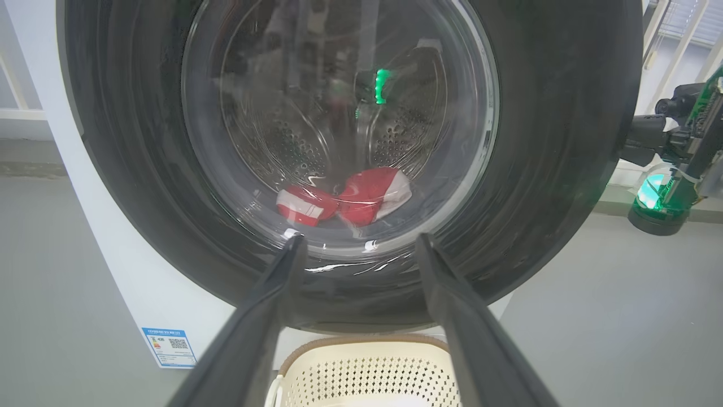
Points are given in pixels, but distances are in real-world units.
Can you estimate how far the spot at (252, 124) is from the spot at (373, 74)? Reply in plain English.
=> As the crow flies, the spot at (373, 74) to the spot at (252, 124) is 16.0 centimetres.
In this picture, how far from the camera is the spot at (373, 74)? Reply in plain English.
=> The spot at (373, 74) appears at a camera distance of 32.1 centimetres.
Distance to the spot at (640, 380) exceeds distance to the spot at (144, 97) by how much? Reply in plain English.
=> The spot at (640, 380) is more remote from the camera than the spot at (144, 97) by 33.2 centimetres.
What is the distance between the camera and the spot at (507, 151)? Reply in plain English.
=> Seen from the camera, the spot at (507, 151) lies at a depth of 28.5 centimetres.
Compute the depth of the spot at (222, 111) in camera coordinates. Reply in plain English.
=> From where the picture was taken, the spot at (222, 111) is about 31.4 centimetres away.
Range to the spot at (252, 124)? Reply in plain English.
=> The spot at (252, 124) lies at roughly 33.9 centimetres from the camera.
